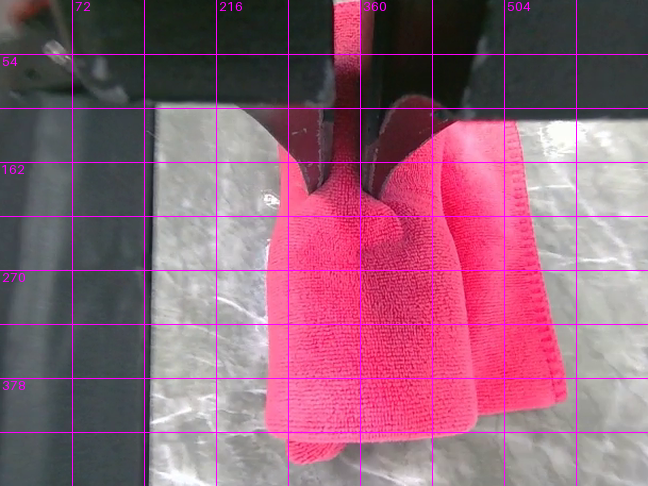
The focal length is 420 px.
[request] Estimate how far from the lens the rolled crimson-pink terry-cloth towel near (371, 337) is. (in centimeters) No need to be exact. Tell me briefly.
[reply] Around 12 cm.
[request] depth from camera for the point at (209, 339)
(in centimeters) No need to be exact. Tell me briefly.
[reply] Roughly 18 cm.
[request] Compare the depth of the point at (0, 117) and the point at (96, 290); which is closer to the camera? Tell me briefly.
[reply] The point at (96, 290), by the look of it.
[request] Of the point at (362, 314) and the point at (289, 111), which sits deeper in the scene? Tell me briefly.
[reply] The point at (362, 314) is deeper.
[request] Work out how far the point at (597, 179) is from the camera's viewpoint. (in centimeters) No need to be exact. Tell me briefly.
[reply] It's about 17 cm away.
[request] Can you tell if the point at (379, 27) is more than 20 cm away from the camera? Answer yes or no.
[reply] no
